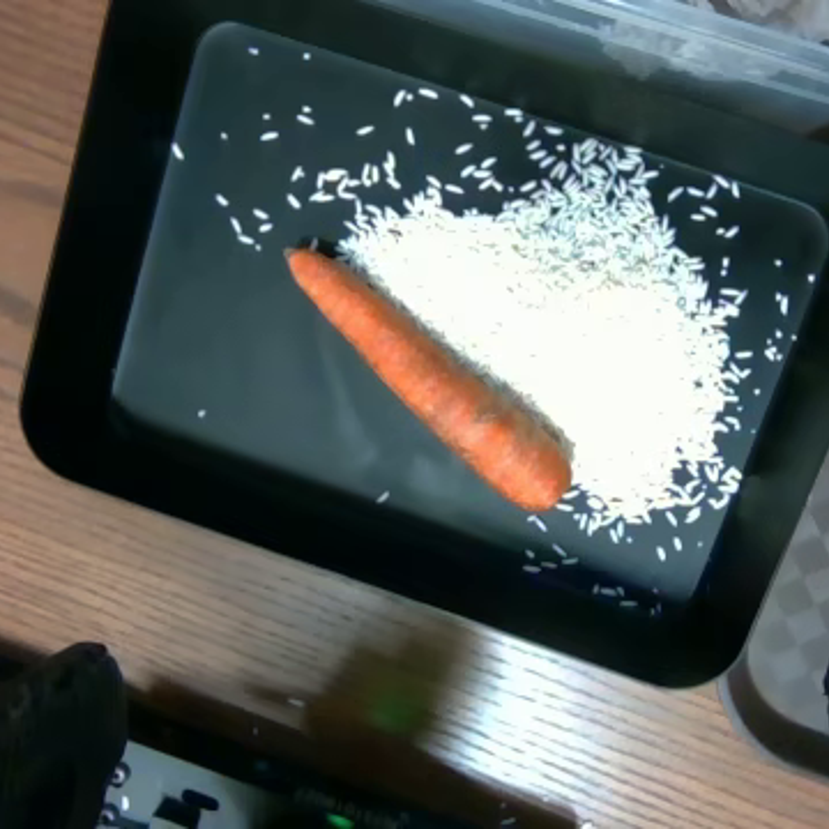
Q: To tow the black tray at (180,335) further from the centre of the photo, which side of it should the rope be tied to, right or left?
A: left
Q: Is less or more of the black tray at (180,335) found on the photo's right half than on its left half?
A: less
